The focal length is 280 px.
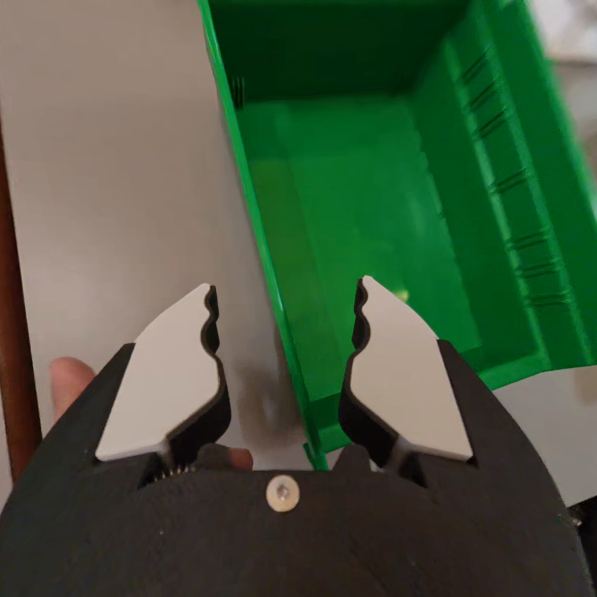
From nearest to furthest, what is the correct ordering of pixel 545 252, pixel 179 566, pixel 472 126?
1. pixel 179 566
2. pixel 545 252
3. pixel 472 126

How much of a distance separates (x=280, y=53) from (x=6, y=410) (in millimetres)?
325

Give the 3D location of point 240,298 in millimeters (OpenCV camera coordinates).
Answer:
(-48, 0, 227)

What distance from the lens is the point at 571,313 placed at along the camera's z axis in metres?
0.20

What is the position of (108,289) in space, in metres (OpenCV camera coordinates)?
(-0.145, -0.006, 0.205)

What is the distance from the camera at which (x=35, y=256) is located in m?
0.20

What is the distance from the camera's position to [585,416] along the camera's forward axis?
289mm

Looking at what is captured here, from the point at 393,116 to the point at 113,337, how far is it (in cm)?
32.1

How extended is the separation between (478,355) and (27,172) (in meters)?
0.40

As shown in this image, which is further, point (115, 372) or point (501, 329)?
point (501, 329)

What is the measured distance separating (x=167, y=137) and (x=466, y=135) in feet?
0.82

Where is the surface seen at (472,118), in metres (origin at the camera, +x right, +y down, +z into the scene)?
(0.141, -0.146, 0.235)

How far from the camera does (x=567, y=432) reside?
282mm

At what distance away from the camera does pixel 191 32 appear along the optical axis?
0.805 ft

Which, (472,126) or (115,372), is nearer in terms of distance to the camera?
(115,372)

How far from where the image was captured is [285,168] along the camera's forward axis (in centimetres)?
24.7

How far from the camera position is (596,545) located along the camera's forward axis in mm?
335

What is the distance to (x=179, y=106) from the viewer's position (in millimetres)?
235

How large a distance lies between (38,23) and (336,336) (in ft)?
1.15

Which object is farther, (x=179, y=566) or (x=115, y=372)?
(x=115, y=372)

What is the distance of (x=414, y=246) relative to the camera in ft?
0.88

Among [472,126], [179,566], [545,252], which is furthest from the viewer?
[472,126]

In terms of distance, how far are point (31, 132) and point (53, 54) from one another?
0.07 metres
